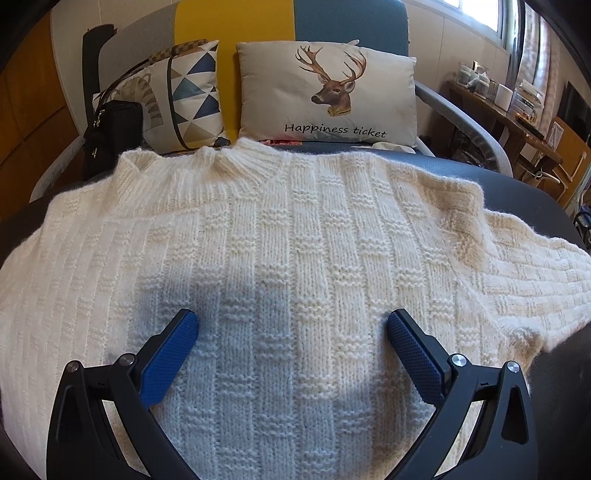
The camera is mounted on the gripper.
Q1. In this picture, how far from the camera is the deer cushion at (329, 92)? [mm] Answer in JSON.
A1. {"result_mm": 469}

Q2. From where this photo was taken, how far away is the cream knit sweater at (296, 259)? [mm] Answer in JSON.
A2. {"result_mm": 129}

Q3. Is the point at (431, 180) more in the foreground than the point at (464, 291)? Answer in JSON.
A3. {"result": false}

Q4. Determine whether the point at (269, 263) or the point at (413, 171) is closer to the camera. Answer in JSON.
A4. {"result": "point at (269, 263)"}

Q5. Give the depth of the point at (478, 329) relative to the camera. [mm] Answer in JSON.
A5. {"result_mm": 96}

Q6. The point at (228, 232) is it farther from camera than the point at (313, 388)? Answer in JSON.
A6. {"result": true}

